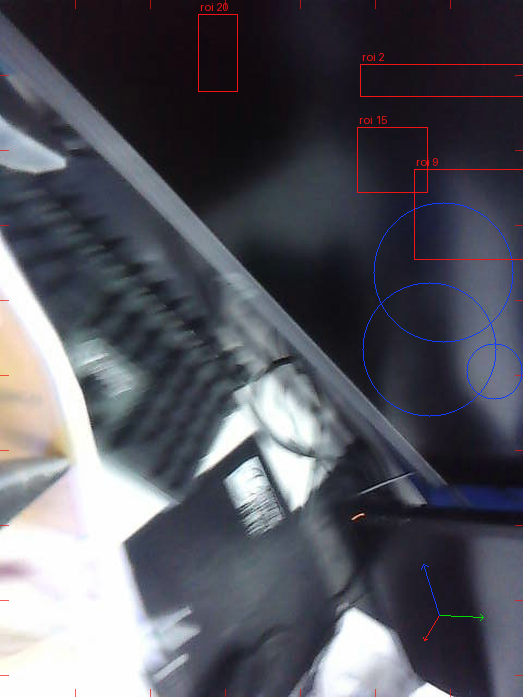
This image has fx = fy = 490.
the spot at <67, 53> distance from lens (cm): 20.3
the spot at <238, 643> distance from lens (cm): 45.3
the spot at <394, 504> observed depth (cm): 51.5
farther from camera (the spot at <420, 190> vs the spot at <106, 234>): spot at <106, 234>
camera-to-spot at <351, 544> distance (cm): 58.1
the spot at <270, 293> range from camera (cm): 30.3
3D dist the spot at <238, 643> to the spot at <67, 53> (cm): 46.3
